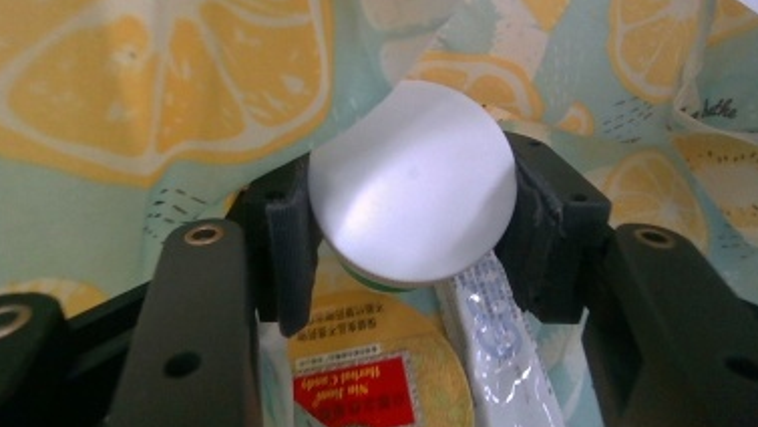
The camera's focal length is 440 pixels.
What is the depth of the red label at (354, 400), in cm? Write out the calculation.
Real size ~ 3.0 cm
Edges: (306, 409), (409, 390)
Apparent size = sqrt((409 - 306)**2 + (409 - 390)**2) = 105 px
Distance from the camera = focal length * real size / apparent size = 440 * 3.0 / 105 = 12.6 cm
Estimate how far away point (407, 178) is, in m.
0.09
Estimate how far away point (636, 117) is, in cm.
13.8
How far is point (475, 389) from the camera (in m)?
0.14
